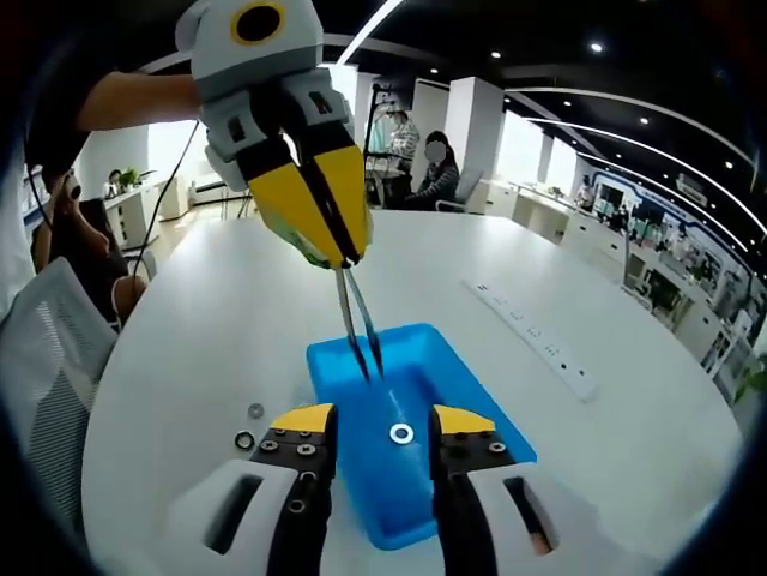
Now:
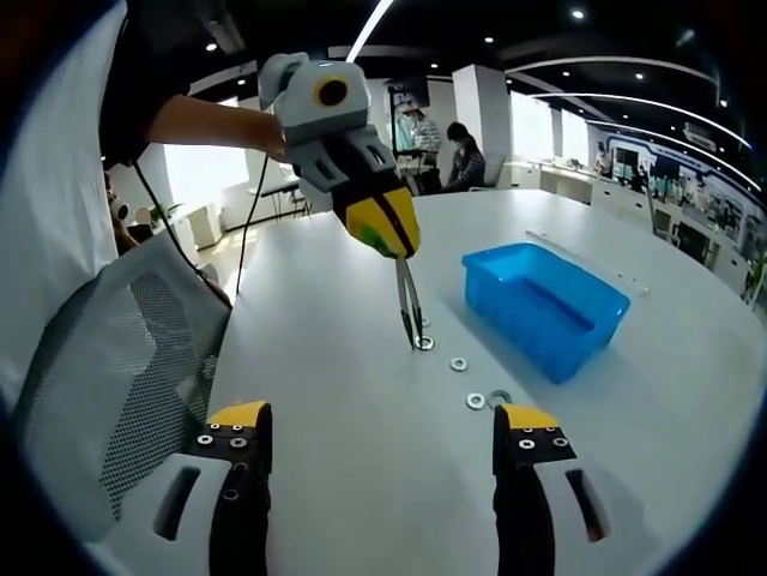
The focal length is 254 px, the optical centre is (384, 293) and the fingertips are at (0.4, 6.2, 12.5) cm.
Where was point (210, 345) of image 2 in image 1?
[99, 367]
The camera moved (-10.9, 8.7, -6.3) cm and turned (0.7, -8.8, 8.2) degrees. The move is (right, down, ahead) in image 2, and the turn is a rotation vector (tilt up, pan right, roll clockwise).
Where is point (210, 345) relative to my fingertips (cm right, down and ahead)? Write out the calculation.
Match in image 1: (99, 367)
Lens distortion: too large to triangulate
Depth: about 25.9 cm
Right of the camera: about -21.8 cm
Down from the camera: about 6.4 cm
Offset = (right, down, depth) - fingertips = (-21.8, 6.4, 25.9) - (0.4, 6.2, 12.5) = (-22.2, 0.2, 13.4) cm
If I closed now, would that point be between the fingertips? no
